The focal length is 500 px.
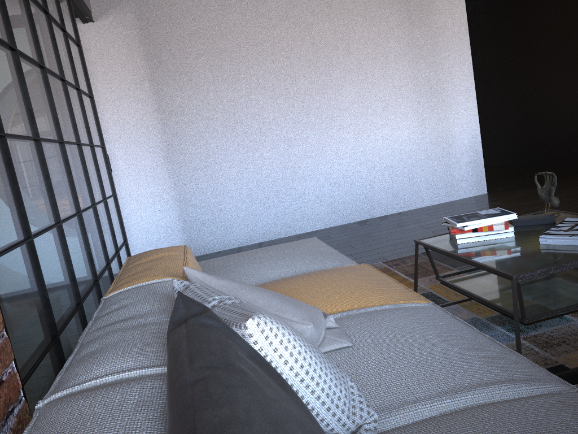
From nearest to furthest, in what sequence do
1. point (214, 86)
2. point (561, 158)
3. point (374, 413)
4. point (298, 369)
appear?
point (298, 369), point (374, 413), point (214, 86), point (561, 158)

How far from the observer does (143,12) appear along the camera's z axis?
4.73 metres

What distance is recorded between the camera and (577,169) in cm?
618

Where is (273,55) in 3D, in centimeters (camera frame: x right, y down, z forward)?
(-16, -165, 501)

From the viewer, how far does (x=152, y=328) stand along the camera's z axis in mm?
1122

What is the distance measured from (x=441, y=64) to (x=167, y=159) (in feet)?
10.0

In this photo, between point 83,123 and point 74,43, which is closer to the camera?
point 83,123

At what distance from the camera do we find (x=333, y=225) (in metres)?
5.35

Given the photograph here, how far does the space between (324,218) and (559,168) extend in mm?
3432

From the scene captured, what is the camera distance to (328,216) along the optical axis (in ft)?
17.5

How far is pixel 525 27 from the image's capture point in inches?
263

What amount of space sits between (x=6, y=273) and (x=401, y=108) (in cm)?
453

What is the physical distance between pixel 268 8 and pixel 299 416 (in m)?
4.85

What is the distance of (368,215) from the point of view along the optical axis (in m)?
5.42

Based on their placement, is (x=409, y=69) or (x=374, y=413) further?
(x=409, y=69)

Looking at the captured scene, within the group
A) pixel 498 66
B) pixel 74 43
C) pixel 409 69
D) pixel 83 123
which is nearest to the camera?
pixel 83 123

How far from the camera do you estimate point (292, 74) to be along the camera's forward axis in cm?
507

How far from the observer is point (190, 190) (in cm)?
501

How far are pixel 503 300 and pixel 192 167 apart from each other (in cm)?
357

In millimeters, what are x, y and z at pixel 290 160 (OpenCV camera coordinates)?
(15, -615, 5179)

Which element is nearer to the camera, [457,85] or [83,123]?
[83,123]

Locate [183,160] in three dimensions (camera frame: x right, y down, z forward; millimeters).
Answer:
(-1044, -589, 4966)

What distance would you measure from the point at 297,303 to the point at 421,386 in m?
0.39
